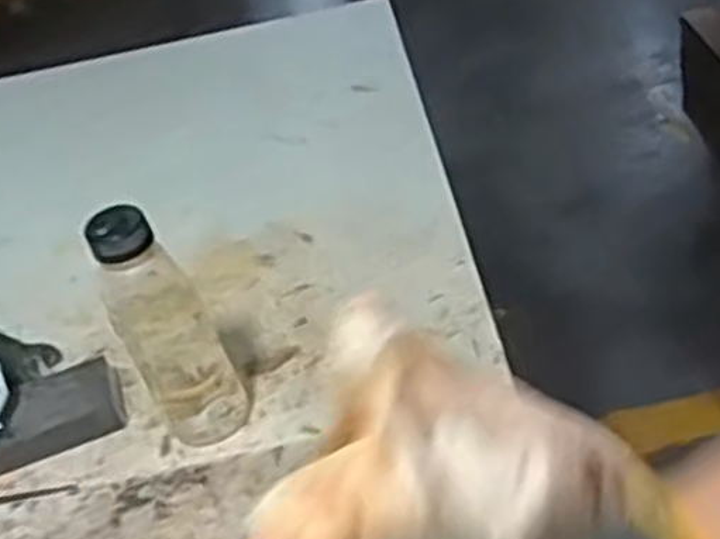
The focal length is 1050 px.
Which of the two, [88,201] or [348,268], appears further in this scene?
[88,201]

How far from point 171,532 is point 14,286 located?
0.43 metres

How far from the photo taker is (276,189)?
1166 mm

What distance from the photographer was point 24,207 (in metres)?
1.20

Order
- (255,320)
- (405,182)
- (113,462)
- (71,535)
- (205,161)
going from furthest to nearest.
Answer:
1. (205,161)
2. (405,182)
3. (255,320)
4. (113,462)
5. (71,535)

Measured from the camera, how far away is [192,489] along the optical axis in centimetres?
77.5

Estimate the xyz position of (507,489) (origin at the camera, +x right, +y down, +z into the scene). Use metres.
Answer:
(0.038, 0.056, 0.263)

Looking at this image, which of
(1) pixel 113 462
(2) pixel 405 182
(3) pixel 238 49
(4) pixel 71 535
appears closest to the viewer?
(4) pixel 71 535

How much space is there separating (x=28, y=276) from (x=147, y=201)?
15.5 centimetres

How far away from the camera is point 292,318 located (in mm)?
938

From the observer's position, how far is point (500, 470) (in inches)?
10.51

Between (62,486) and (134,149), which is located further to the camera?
(134,149)

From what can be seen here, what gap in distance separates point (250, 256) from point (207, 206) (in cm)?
15.3

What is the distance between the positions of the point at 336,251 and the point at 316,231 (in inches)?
1.92

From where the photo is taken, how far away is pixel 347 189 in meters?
1.13

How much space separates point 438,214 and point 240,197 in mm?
243

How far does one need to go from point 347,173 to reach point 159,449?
1.375 feet

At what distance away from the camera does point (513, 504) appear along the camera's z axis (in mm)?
260

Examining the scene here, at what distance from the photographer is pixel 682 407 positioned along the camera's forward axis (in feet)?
6.02

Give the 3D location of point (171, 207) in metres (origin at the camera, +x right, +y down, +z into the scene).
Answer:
(-0.199, -0.066, 1.179)

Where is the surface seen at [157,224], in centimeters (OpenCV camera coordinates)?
(-20.8, -4.7, 115.1)

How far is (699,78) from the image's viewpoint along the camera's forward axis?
7.855 ft

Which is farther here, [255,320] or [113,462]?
[255,320]
